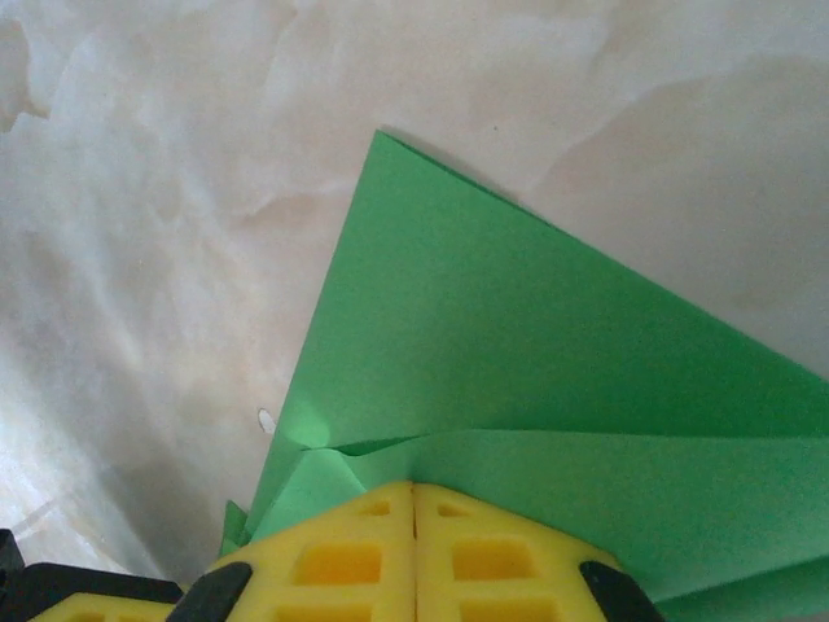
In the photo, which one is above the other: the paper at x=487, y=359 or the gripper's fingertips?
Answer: the paper at x=487, y=359
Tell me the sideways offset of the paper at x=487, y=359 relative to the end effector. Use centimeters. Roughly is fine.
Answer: 1 cm right
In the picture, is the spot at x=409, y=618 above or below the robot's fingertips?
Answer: below
